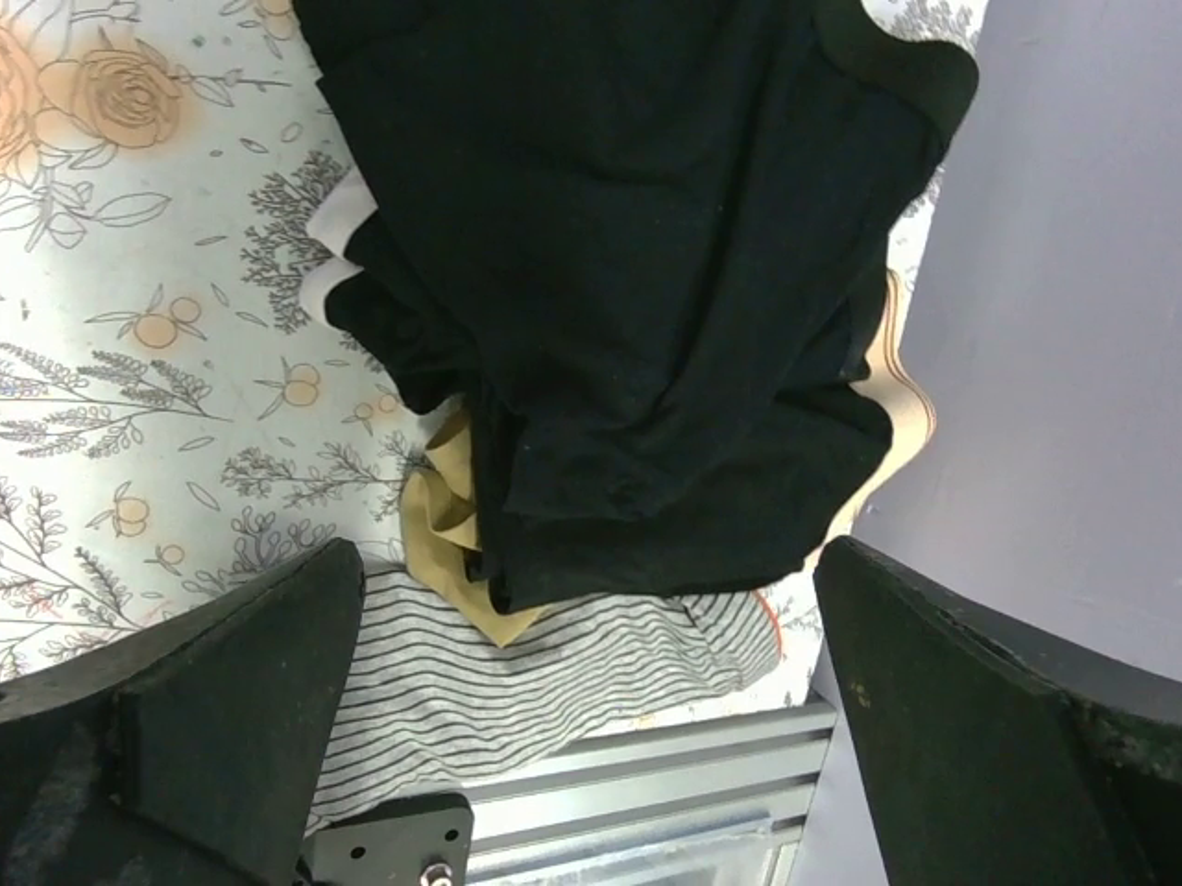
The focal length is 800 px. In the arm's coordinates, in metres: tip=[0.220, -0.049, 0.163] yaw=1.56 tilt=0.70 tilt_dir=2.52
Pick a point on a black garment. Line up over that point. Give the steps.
Black garment: at (634, 277)
Going straight down, the gripper lands at: (412, 390)
Gap right in the image ≈ 0.066 m
Gap up in the image ≈ 0.037 m
Image right, in the arm's axes = (cos(yaw), sin(yaw)) = (cos(1.56), sin(1.56)) = (0.011, 1.000)
Image up, in the arm's axes = (-sin(yaw), cos(yaw)) = (-1.000, 0.011)
Move = gap right × image right + gap up × image up = 0.066 × (0.011, 1.000) + 0.037 × (-1.000, 0.011) = (-0.036, 0.066) m
Goal = tip + move = (0.220, -0.049) + (-0.036, 0.066) = (0.184, 0.017) m
Length of the move = √((-0.036)² + 0.066²) = 0.075 m
Lined up before the move (within 0.02 m)? 0.075 ≥ 0.02, so no
